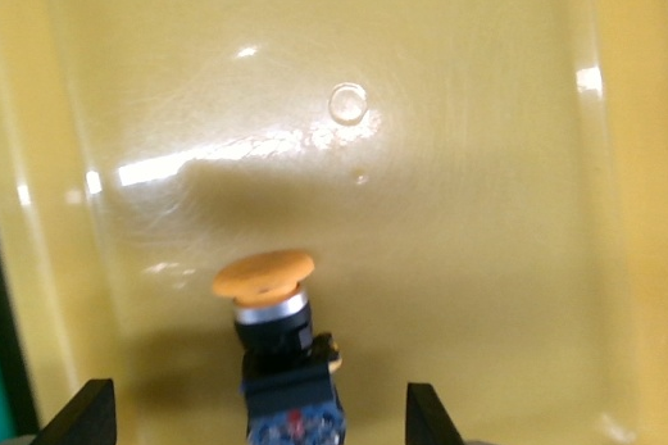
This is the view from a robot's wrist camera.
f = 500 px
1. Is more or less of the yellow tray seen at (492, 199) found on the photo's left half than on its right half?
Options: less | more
less
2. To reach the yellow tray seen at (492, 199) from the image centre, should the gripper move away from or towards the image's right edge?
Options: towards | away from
towards
